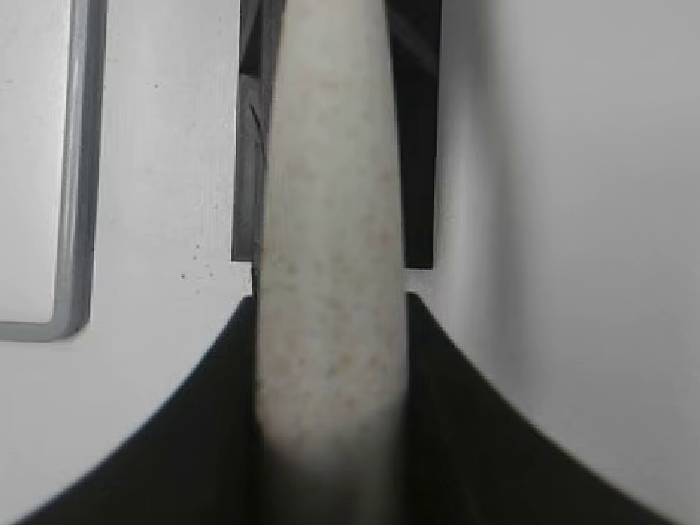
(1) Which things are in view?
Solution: A long pale speckled object, dark gripper jaws, a black item, a grey bar with a rounded corner and a white surface are in view.
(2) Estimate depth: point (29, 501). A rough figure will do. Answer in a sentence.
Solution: I'd estimate 0.30 m.
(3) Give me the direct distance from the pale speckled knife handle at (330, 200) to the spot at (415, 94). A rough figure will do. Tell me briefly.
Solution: roughly 0.20 m
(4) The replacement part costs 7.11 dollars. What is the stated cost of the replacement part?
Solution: The stated cost of the replacement part is 7.11 dollars.
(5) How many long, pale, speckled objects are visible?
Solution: One object.
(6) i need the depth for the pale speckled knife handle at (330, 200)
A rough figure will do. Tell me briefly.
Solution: Somewhere near 0.09 m.
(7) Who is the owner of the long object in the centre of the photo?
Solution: The photo does not show who owns it, so this cannot be determined.
